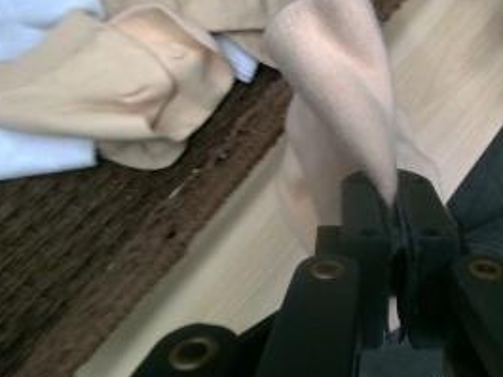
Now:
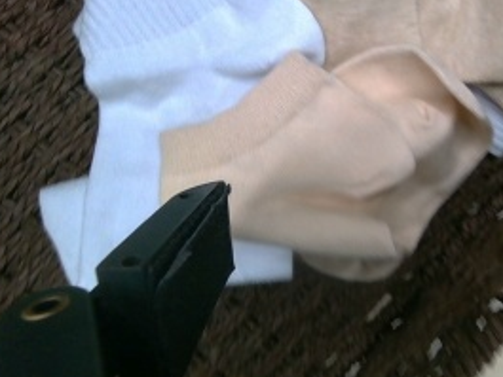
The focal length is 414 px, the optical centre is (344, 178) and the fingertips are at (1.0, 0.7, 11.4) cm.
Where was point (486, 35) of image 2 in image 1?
out of view
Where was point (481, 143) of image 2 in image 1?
[228, 71]
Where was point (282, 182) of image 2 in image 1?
[72, 93]
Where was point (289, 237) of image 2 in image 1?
[79, 128]
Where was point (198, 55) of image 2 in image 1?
[7, 12]
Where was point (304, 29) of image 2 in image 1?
out of view
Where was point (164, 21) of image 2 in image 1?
out of view
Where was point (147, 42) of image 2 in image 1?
out of view
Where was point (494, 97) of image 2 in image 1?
[235, 41]
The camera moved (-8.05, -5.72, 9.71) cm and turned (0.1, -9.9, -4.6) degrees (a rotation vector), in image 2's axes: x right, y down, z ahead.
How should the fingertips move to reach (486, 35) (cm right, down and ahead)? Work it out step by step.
Match in image 1: out of view, so can't triangulate
Estimated depth ~ 16.8 cm
Right of the camera = (x - centre x) * depth / focal length = (486 - 344) * 16.8 / 414 = 5.8 cm
Down from the camera = (y - centre y) * depth / focal length = (35 - 178) * 16.8 / 414 = -5.8 cm
Offset = (right, down, depth) - fingertips = (5.8, -5.8, 16.8) - (1.0, 0.7, 11.4) = (4.8, -6.5, 5.4) cm
Would the fingertips close on that exact spot? no
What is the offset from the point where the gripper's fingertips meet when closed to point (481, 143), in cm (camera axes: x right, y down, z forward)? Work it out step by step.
Match in image 1: (228, 71)
Lens distortion: small
With the camera's turn undone = (228, 71) rotated by (-0.1, 9.9, 4.6) degrees = (311, 69)
Shift in x = 311 - 481 = -170 px
Pixels from centre = 311 - 344 = -33 px
Depth = (focal length * move right - pixels from centre * move ahead) / shift = (414 * (-8.05) - (-33) * 9.71) / (-170) = (-3332.7 - (-320.43)) / (-170) = -3012.27 / (-170) = 17.7 cm
Right of the camera = (x - centre x) * depth / focal length = (481 - 344) * 17.7 / 414 = 5.9 cm
Down from the camera = (y - centre y) * depth / focal length = (143 - 178) * 17.7 / 414 = -1.5 cm
Offset = (right, down, depth) - fingertips = (5.9, -1.5, 17.7) - (1.0, 0.7, 11.4) = (4.9, -2.2, 6.3) cm
Would the fingertips close on that exact spot? no
